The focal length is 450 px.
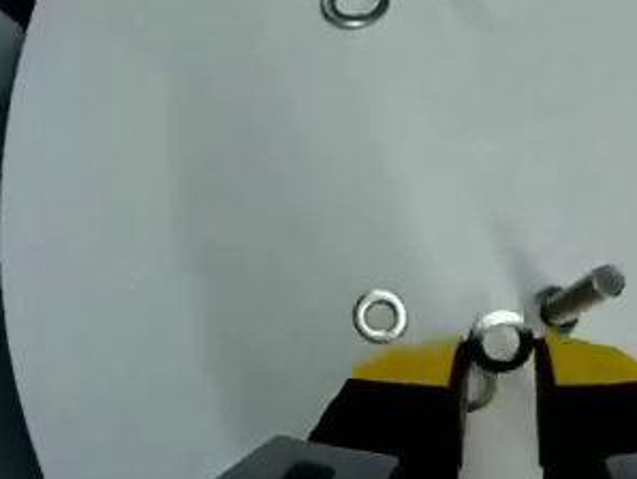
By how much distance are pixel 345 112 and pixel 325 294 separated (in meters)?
0.078

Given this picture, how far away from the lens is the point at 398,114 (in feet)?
0.609

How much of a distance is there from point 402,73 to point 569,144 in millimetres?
82

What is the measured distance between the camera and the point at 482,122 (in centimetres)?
17.7

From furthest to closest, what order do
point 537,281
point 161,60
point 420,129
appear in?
1. point 161,60
2. point 420,129
3. point 537,281

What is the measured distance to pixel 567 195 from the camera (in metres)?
0.160

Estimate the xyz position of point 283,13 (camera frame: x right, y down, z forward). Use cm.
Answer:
(-2.5, -11.3, 21.6)

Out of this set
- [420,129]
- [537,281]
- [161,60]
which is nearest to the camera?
[537,281]

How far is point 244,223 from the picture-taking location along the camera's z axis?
18.5 cm

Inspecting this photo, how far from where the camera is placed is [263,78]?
0.205 m

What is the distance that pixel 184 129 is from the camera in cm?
20.5

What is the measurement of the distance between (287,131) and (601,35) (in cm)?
16.5

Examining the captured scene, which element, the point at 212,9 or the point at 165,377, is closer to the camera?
the point at 165,377

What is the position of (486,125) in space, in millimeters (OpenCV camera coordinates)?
(70, -48, 176)

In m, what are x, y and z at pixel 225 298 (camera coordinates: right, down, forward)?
(-0.038, 0.024, 0.178)

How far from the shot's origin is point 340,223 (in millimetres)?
177

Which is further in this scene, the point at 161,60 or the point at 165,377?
the point at 161,60

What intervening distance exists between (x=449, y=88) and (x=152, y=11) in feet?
0.608

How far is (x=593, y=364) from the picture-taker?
8.2 centimetres

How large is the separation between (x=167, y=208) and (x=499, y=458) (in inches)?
6.42

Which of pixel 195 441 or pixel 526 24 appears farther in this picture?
pixel 526 24

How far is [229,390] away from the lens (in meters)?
0.168

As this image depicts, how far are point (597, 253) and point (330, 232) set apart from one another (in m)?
0.105
